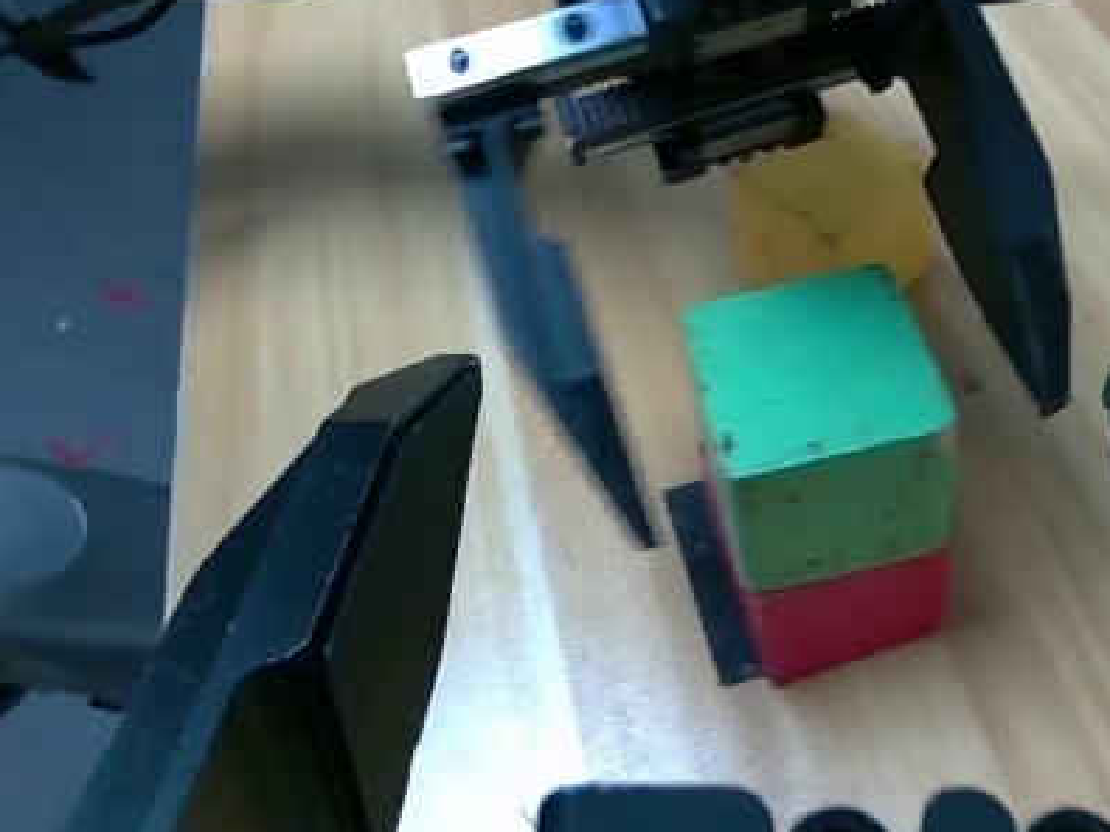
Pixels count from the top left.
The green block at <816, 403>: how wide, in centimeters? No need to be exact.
4 cm wide.

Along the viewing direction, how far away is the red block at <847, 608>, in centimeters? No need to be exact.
Roughly 22 cm from the viewpoint.

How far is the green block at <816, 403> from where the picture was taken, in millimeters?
Estimated at 193 mm.

